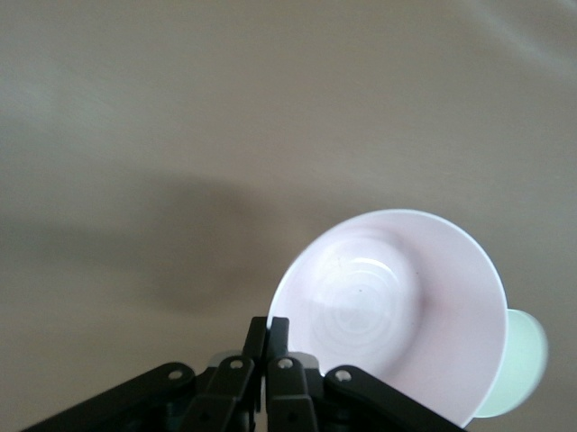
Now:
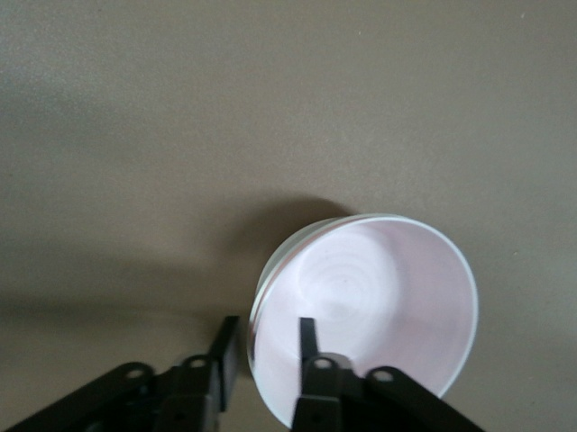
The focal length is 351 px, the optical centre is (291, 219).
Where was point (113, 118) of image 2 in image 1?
hidden
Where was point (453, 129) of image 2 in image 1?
[521, 247]
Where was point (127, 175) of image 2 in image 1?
hidden
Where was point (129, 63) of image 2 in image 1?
hidden
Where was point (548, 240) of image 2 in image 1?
out of view
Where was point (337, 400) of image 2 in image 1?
on the gripper
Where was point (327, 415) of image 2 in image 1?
on the gripper
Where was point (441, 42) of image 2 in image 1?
[510, 205]
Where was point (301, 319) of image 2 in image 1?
moved
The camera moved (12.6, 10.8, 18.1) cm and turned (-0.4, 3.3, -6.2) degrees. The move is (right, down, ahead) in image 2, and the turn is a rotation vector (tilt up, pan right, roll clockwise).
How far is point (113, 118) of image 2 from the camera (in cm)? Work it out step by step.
Match in image 1: hidden, so can't triangulate
Estimated depth ≈ 16.5 cm
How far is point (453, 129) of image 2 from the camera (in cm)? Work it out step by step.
Match in image 1: (521, 247)
Lens distortion: small
Without the rotation = (521, 247) rotated by (0.4, -3.3, 6.2) degrees = (489, 266)
Disparity in y = 266 - 129 = 137 px
Pixels from centre = 266 - 219 = 47 px
Depth = (focal length × move down - pixels from centre × move ahead) / disparity = (351 × 10.8 - 47 × 18.1) / 137 = (3790.8 - 850.7) / 137 = 2940.1 / 137 = 21.5 cm
